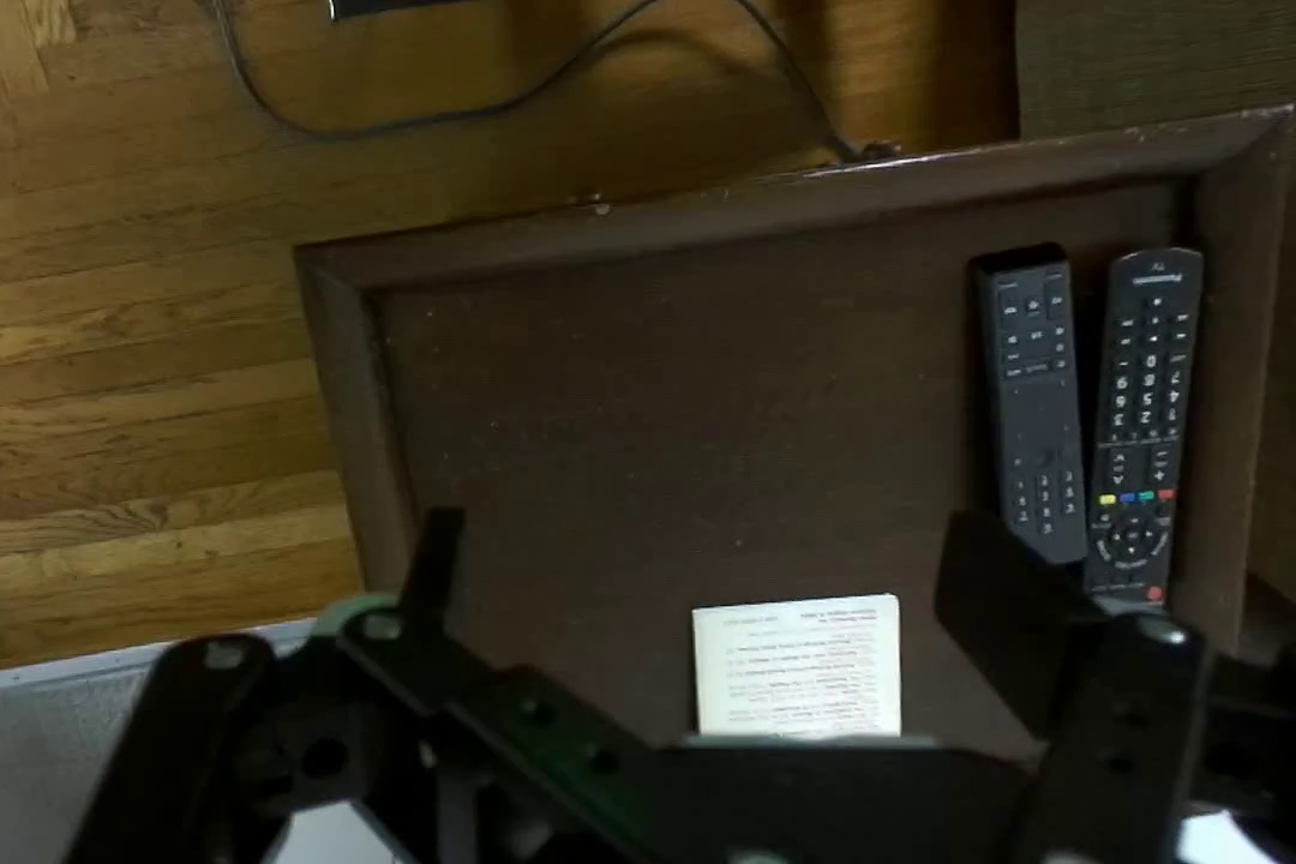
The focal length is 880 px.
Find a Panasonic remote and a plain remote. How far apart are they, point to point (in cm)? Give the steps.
Panasonic remote: at (1144, 395), depth ≈ 47.3 cm
Plain remote: at (1039, 395), depth ≈ 47.8 cm
Difference across the image ≈ 5.3 cm
Depth difference = 47.8 - 47.3 = 0.5 cm
Straight-line distance = √(difference across the image² + depth difference²) = √(5.3² + 0.5²) = 5.3 cm
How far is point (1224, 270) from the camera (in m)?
0.46
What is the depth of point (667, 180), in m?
1.07
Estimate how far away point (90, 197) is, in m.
1.10
